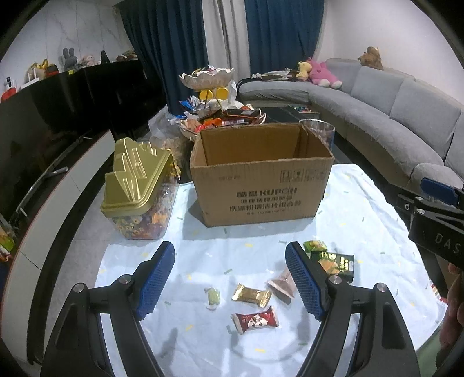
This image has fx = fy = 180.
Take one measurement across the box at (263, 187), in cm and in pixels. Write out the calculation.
Physical size: about 20.5 cm
Opposite edges: (258, 124), (267, 222)
Size in the image = sqrt((267 - 258)^2 + (222 - 124)^2) = 98 px
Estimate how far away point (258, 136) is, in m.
0.371
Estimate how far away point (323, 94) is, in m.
1.326
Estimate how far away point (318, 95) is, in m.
1.378
